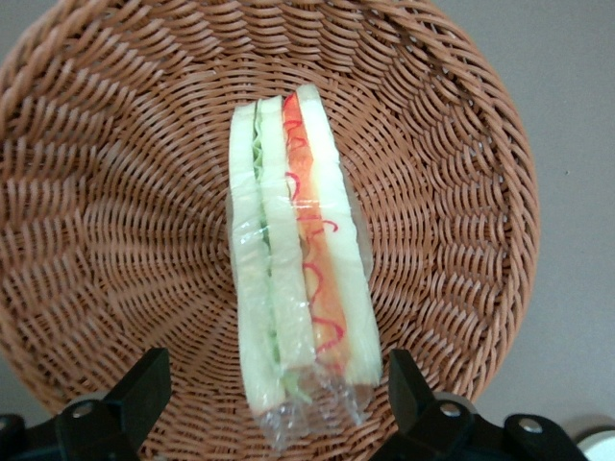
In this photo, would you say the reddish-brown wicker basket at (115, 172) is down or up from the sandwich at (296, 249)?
up

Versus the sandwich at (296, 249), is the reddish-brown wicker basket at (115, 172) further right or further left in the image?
left

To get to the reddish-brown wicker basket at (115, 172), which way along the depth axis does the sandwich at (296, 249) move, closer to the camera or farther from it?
farther

